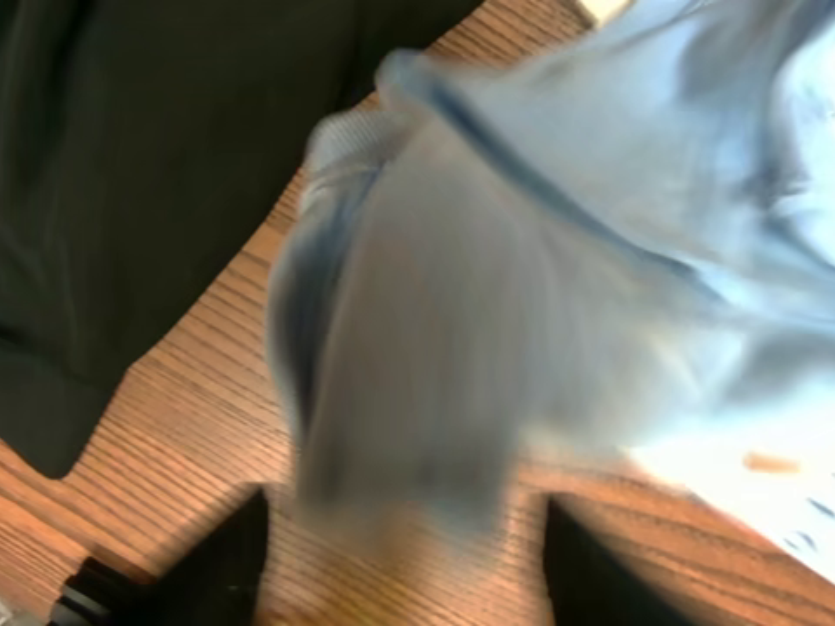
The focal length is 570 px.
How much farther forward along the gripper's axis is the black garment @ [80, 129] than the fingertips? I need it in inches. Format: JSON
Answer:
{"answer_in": 6.0}
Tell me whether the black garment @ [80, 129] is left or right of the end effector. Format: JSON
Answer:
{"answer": "left"}
